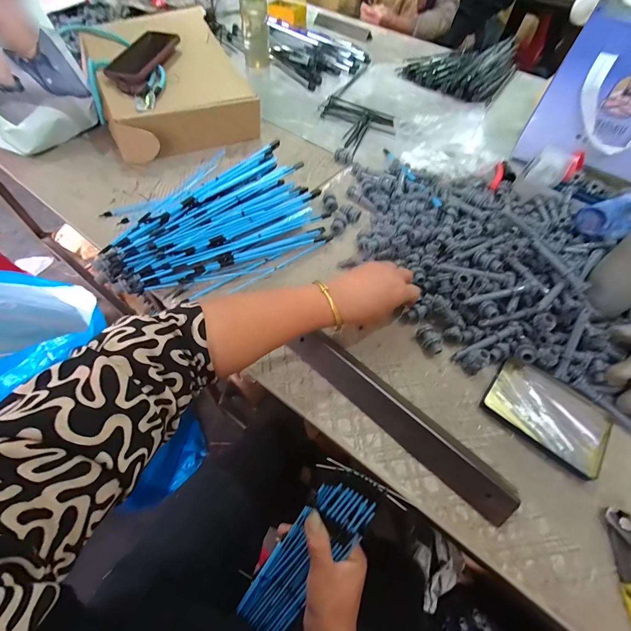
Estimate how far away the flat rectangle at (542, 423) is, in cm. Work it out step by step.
Edges: (495, 375), (604, 453)
Real size across the view ~ 16.3 cm
Size in the image = sqrt((604 - 495)**2 + (453 - 375)**2) = 134 px
Focal length ~ 320 px
Distance = focal length * real size / size in the image = 320 * 16.3 / 134 = 38.9 cm
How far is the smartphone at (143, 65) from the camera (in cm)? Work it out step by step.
Edges: (175, 34), (119, 90)
Real size across the view ~ 14.9 cm
Size in the image = sqrt((175 - 119)**2 + (90 - 34)**2) = 79 px
Distance = focal length * real size / size in the image = 320 * 14.9 / 79 = 60.4 cm
